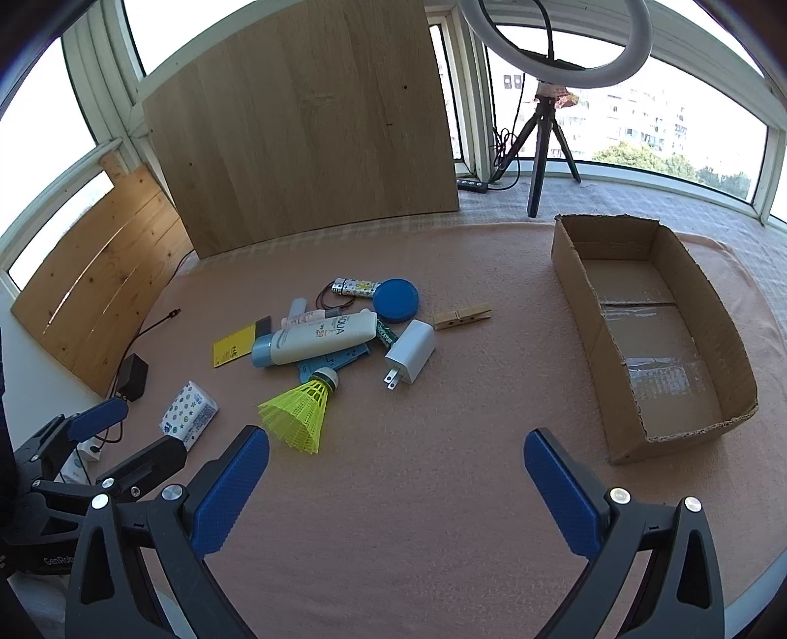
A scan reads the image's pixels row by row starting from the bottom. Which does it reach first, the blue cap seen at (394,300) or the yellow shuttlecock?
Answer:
The yellow shuttlecock
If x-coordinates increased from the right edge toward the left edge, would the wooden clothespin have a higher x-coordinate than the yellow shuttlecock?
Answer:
No
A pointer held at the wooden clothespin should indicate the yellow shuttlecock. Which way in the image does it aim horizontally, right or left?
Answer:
Left
